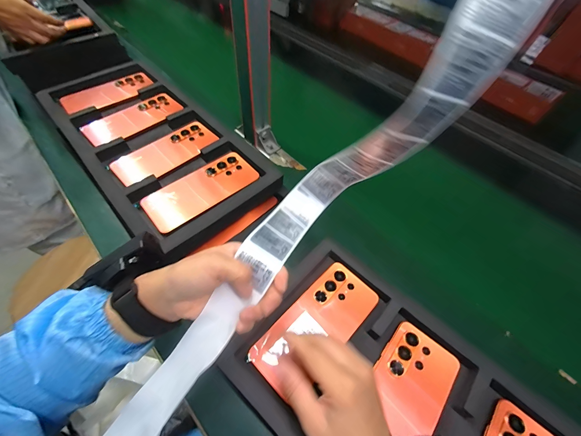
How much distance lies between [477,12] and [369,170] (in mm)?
136

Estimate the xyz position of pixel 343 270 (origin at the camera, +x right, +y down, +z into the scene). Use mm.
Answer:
(74, 73, 373)

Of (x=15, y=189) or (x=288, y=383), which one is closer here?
(x=288, y=383)

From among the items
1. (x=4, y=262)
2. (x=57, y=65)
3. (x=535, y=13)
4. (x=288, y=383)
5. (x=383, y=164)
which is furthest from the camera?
(x=4, y=262)

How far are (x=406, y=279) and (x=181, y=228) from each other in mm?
393

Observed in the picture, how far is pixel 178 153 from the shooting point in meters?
0.46

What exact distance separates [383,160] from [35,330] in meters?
0.33

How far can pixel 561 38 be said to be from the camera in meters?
0.83

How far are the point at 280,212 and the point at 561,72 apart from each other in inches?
44.22

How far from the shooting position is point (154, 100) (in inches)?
20.79

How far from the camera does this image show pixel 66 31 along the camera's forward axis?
0.57m

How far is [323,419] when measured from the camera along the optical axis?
204mm

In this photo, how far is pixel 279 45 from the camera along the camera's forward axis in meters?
1.19

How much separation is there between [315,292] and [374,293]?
0.257 feet

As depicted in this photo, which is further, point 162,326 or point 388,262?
point 388,262

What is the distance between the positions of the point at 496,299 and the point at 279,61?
1.26 m

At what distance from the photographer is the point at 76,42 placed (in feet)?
1.91

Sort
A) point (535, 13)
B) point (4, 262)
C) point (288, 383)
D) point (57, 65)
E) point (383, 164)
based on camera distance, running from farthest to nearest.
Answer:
point (4, 262) → point (57, 65) → point (383, 164) → point (288, 383) → point (535, 13)

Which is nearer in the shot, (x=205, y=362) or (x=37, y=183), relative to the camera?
(x=205, y=362)

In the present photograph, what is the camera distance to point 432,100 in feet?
0.57

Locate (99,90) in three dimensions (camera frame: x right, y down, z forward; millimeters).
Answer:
(-392, -262, 550)

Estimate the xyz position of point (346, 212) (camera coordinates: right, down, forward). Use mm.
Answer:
(116, -11, 556)

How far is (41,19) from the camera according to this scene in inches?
21.44
